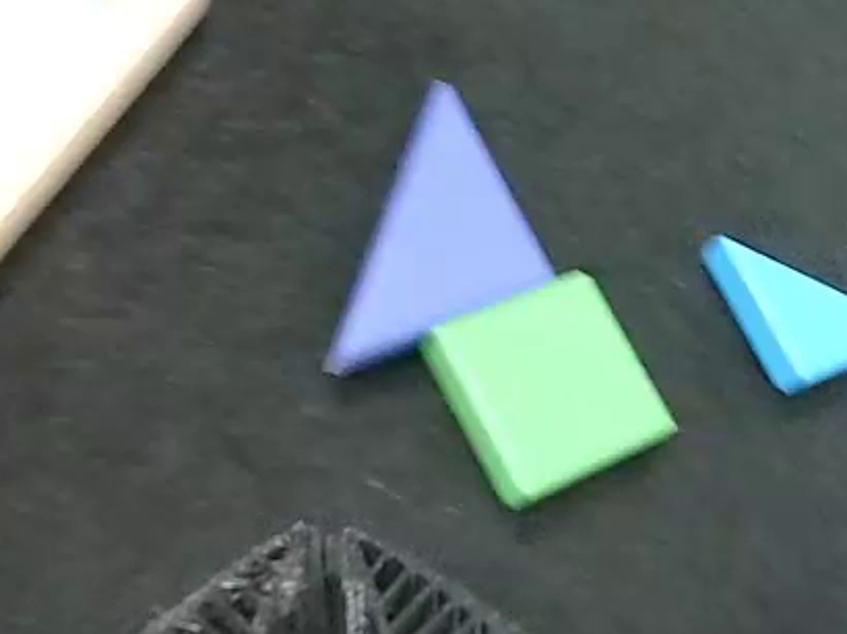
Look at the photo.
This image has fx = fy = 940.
In the robot's view, is the green square narrower than 83 mm? Reply YES or NO.
Answer: YES
Left or right: which way does the purple triangle @ (438,230) travel to reach the blue triangle @ (796,321) in this shot?
Answer: right
To reach the green square, does the blue triangle @ (796,321) need to go left or right, judging by the image?
Answer: left
